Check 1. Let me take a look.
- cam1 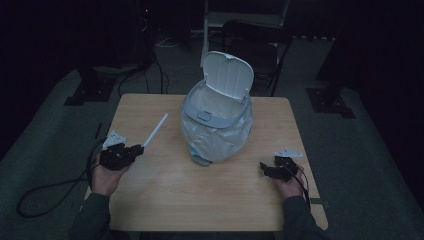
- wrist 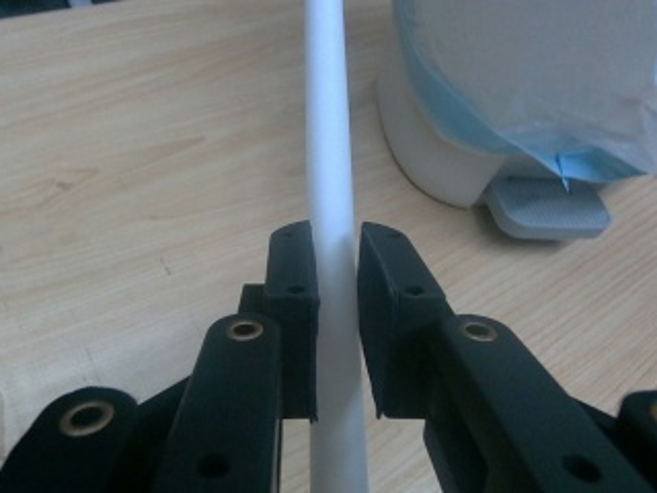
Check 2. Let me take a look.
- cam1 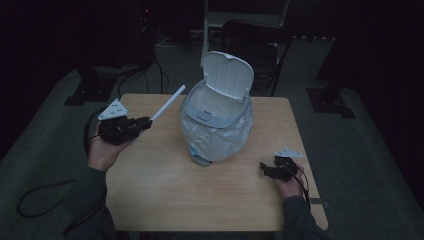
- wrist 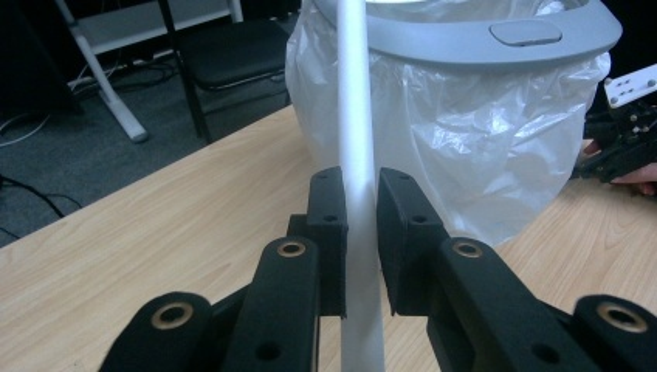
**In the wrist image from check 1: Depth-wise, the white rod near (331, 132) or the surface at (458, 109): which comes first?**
The closer one is the white rod near (331, 132).

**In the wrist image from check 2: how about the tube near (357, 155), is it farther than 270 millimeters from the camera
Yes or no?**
No

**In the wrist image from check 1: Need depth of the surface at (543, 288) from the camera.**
272 millimeters or so.

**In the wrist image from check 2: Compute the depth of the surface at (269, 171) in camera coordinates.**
Its depth is about 467 millimeters.

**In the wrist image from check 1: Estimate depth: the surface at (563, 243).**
About 297 millimeters from the camera.

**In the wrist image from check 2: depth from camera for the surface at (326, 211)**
It's 81 millimeters away.

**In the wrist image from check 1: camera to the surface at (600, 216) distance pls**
That's 271 millimeters.

